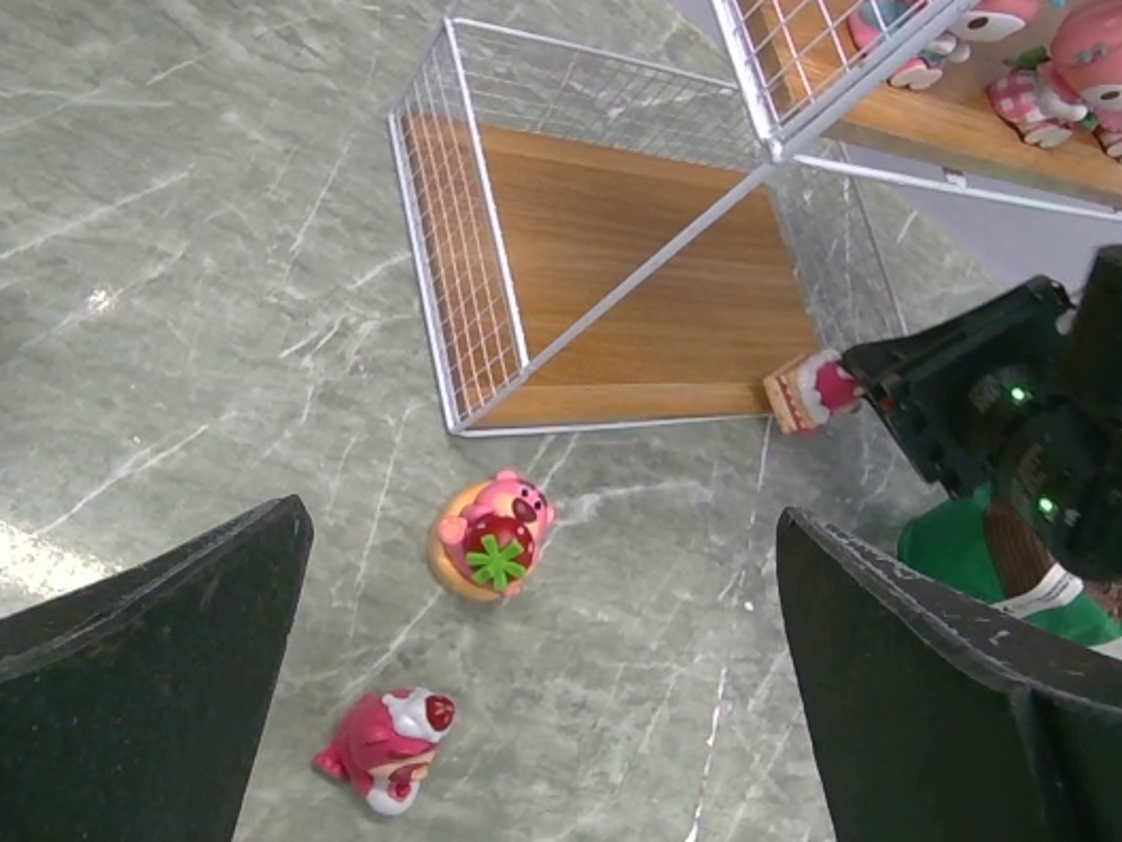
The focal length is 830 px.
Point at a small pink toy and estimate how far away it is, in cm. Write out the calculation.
Pixel: (389, 737)
Edges: (350, 711), (430, 768)
Size in the image = √((430 − 350)² + (768 − 711)²) = 98 px
Real size ≈ 3.8 cm
Distance from the camera = focal length × real size ÷ size in the image = 830 × 3.8 ÷ 98 = 32.2 cm
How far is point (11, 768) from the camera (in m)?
0.072
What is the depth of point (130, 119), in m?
0.396
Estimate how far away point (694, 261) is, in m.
0.556
